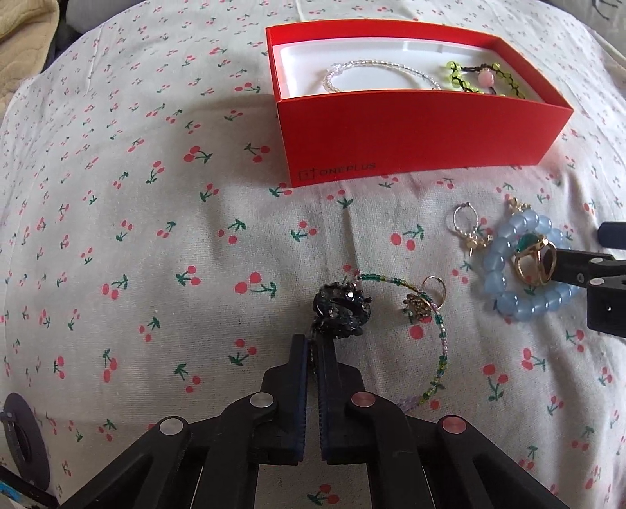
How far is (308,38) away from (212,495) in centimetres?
21.9

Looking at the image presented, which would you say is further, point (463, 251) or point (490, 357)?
point (463, 251)

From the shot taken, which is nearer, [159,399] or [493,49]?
[159,399]

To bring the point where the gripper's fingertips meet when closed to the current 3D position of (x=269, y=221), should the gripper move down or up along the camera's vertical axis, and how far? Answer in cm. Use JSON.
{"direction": "up", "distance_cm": 5.6}

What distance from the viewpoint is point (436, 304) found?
4.84 inches

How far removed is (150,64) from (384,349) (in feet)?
1.131

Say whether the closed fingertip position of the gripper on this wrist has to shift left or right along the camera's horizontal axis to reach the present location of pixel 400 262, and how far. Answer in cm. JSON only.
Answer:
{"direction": "right", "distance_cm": 4.1}

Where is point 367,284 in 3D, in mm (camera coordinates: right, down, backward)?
(25, 9, -128)

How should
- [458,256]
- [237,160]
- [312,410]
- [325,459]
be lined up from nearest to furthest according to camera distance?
[325,459] < [312,410] < [458,256] < [237,160]

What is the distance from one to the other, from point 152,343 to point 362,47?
21.1cm

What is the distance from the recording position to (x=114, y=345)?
0.121 m

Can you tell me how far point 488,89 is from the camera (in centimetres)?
13.9

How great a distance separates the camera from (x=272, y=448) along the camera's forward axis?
0.063m

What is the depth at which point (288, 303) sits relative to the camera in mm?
127

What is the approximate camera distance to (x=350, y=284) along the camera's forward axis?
0.392 feet

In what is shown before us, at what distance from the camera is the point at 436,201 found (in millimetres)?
143

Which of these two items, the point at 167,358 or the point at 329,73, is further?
the point at 329,73

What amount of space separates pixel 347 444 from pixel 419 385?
0.186ft

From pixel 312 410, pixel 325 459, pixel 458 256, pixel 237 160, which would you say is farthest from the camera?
pixel 237 160

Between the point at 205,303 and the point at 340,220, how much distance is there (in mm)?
76

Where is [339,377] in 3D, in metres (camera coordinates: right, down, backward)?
(0.008, 0.037, -0.089)

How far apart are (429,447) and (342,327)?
59 millimetres

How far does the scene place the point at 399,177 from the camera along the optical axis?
0.150 m

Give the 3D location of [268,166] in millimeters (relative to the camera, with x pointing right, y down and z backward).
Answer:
(-25, -55, -156)

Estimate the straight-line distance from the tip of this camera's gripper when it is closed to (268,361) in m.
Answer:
0.024

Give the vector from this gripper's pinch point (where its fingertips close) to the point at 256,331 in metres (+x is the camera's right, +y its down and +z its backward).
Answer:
(-0.025, -0.005, 0.008)

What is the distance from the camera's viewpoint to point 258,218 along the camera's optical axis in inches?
5.60
